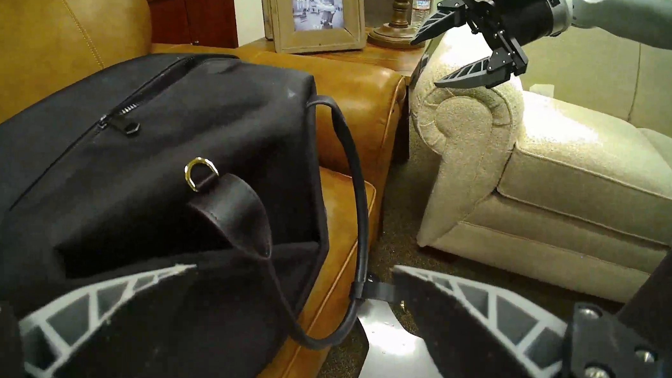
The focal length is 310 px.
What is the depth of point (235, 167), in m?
0.240
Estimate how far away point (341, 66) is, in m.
0.681
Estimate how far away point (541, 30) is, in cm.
33.2
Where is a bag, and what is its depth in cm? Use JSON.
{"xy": [194, 169], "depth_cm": 21.1}
